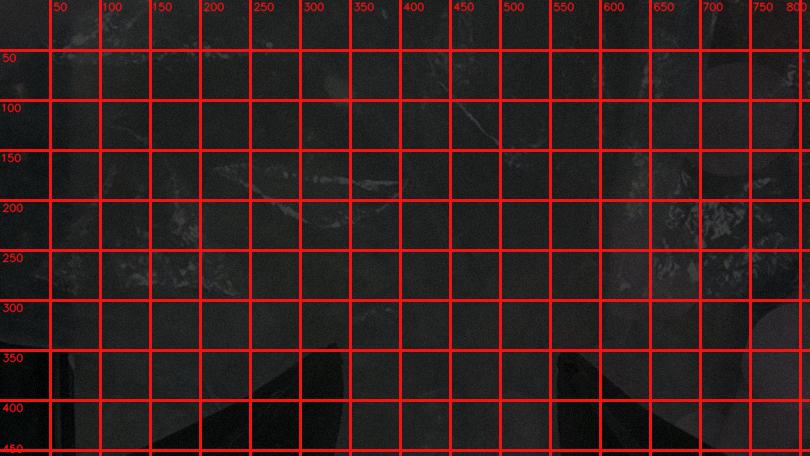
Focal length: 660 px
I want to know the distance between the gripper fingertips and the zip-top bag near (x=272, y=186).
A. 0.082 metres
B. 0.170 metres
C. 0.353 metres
A

